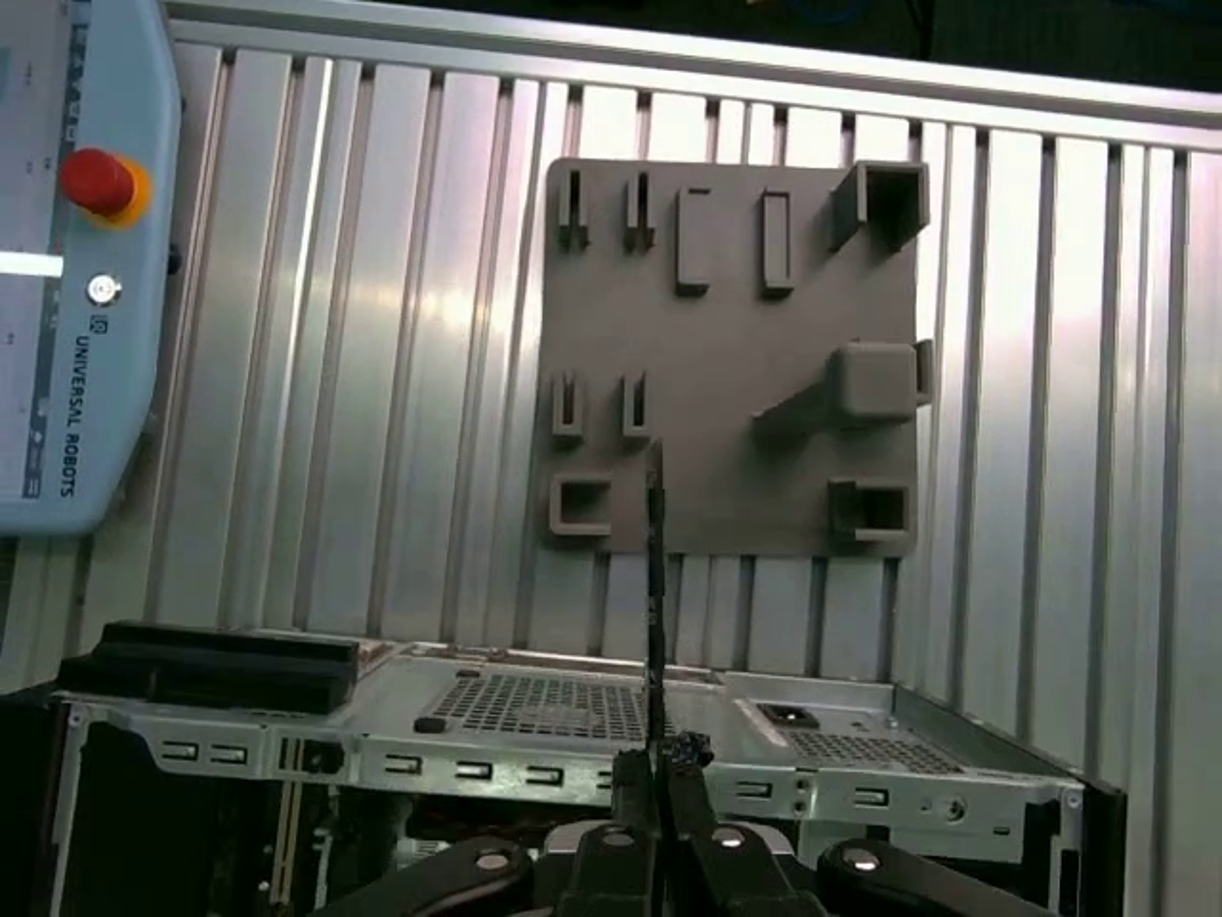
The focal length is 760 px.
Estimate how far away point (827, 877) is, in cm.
10.6
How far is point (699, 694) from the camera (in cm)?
35.1
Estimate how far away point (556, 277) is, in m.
0.414
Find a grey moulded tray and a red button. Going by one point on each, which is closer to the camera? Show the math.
Grey moulded tray: pixel (732, 323), depth ≈ 41.4 cm
Red button: pixel (96, 180), depth ≈ 35.3 cm
Depths: 35.3 < 41.4
Closer: red button
